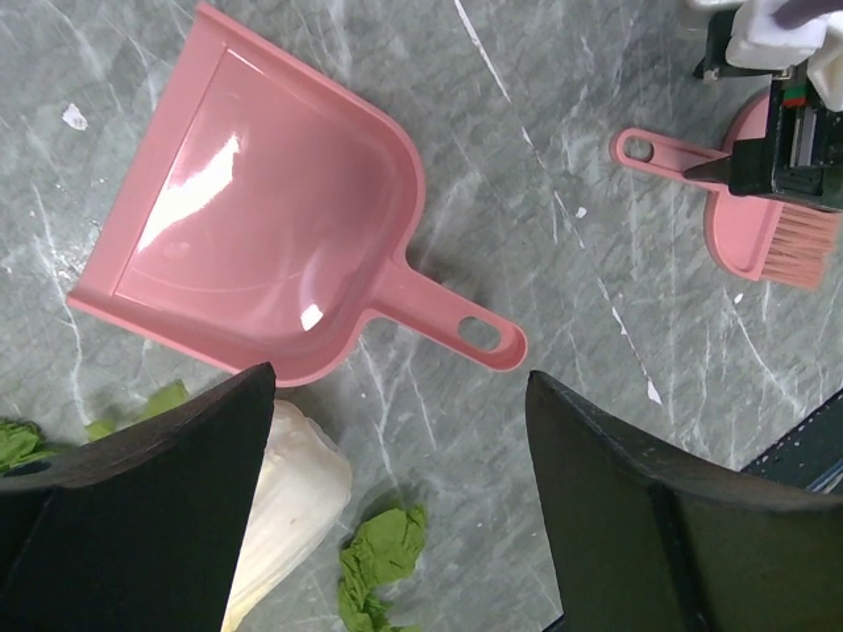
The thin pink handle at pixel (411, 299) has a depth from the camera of 25.1 cm.
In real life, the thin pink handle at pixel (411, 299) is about 8.1 cm long.
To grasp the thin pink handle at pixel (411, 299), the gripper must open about 2.5 cm.
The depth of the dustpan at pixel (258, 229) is 25.3 cm.
